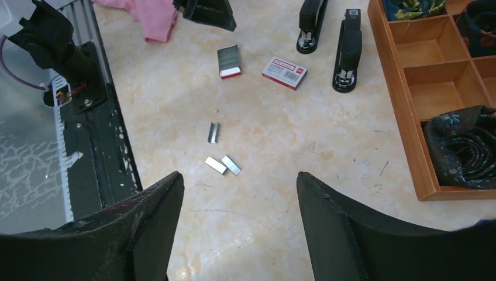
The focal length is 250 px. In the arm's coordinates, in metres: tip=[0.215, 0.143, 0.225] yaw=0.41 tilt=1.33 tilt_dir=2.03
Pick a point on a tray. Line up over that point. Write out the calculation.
Tray: pixel (440, 81)
Spot straight below the gripper: (274, 228)
Error right in the image ≈ 0.253 m
Error up in the image ≈ 0.195 m
Image right, in the arm's axes = (cos(yaw), sin(yaw)) = (cos(0.41), sin(0.41)) = (0.917, 0.399)
Image up, in the arm's axes = (-sin(yaw), cos(yaw)) = (-0.399, 0.917)
Move = error right * image right + error up * image up = 0.253 * (0.917, 0.399) + 0.195 * (-0.399, 0.917) = (0.154, 0.280) m
Goal = tip + move = (0.215, 0.143) + (0.154, 0.280) = (0.369, 0.423) m
Length of the move = sqrt(0.154^2 + 0.280^2) = 0.320 m
Lined up to begin with (within 0.02 m)? 0.320 >= 0.02, so no
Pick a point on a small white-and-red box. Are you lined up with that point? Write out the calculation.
Small white-and-red box: pixel (281, 71)
Spot straight below the gripper: (274, 228)
Error right in the image ≈ 0.024 m
Error up in the image ≈ 0.250 m
Image right, in the arm's axes = (cos(yaw), sin(yaw)) = (cos(0.41), sin(0.41)) = (0.917, 0.399)
Image up, in the arm's axes = (-sin(yaw), cos(yaw)) = (-0.399, 0.917)
Move = error right * image right + error up * image up = 0.024 * (0.917, 0.399) + 0.250 * (-0.399, 0.917) = (-0.078, 0.239) m
Goal = tip + move = (0.215, 0.143) + (-0.078, 0.239) = (0.137, 0.382) m
Length of the move = sqrt((-0.078)^2 + 0.239^2) = 0.251 m
Lined up (within 0.02 m)? 0.251 >= 0.02, so no
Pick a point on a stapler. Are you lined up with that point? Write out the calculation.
Stapler: pixel (348, 54)
Spot straight below the gripper: (274, 228)
Error right in the image ≈ 0.118 m
Error up in the image ≈ 0.215 m
Image right, in the arm's axes = (cos(yaw), sin(yaw)) = (cos(0.41), sin(0.41)) = (0.917, 0.399)
Image up, in the arm's axes = (-sin(yaw), cos(yaw)) = (-0.399, 0.917)
Move = error right * image right + error up * image up = 0.118 * (0.917, 0.399) + 0.215 * (-0.399, 0.917) = (0.022, 0.244) m
Goal = tip + move = (0.215, 0.143) + (0.022, 0.244) = (0.237, 0.387) m
Length of the move = sqrt(0.022^2 + 0.244^2) = 0.245 m
Lined up (within 0.02 m)? 0.245 >= 0.02, so no
